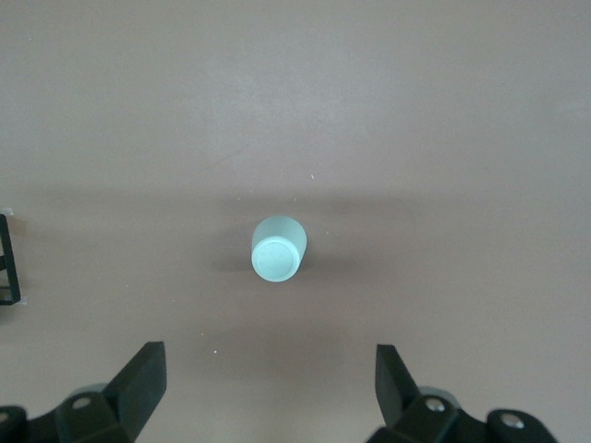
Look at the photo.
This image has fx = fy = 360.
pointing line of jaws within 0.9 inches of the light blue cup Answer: yes
